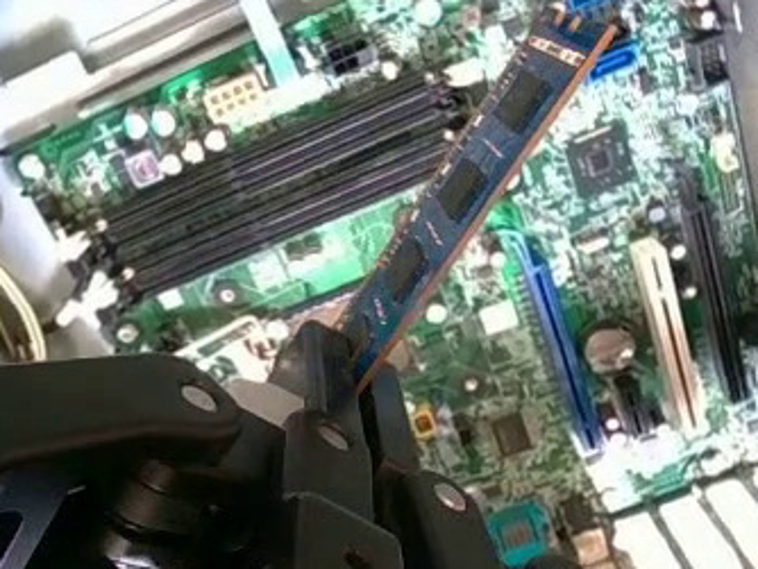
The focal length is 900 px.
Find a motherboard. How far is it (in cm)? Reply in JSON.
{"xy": [588, 368], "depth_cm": 36.8}
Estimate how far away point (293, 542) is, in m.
0.09
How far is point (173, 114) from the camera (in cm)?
31.1
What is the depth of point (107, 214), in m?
0.33
